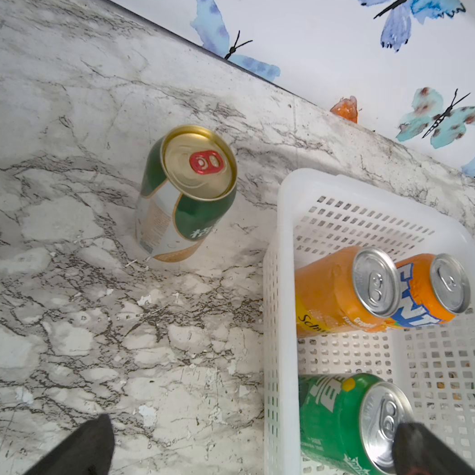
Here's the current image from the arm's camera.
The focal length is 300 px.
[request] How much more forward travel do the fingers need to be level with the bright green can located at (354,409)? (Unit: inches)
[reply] 3.0
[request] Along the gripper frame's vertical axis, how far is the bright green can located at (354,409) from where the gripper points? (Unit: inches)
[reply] 3.3 down
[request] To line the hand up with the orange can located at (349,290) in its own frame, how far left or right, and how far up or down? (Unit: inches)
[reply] 2.8 to the right; 1.2 down
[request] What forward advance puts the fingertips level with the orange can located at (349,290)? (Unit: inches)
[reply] 5.1
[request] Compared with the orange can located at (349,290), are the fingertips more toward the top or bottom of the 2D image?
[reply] bottom
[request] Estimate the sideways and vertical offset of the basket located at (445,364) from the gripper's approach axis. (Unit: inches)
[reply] 8.4 to the right; 6.2 down
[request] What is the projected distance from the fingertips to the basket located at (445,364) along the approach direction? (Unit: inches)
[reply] 7.5
